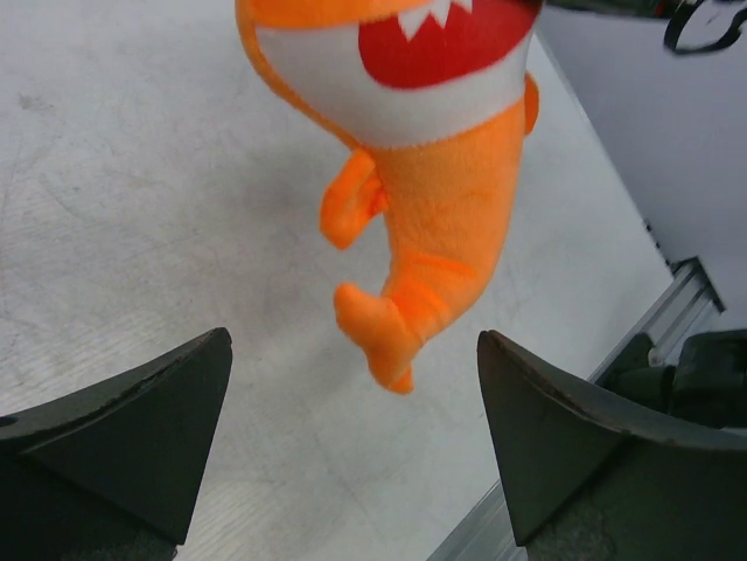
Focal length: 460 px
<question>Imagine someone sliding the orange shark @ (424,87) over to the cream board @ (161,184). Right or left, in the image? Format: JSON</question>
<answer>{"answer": "left"}</answer>
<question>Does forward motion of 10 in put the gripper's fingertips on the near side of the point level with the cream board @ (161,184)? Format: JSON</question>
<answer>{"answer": false}</answer>
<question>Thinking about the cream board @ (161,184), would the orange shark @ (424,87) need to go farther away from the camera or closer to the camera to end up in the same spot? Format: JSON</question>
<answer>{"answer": "farther"}</answer>
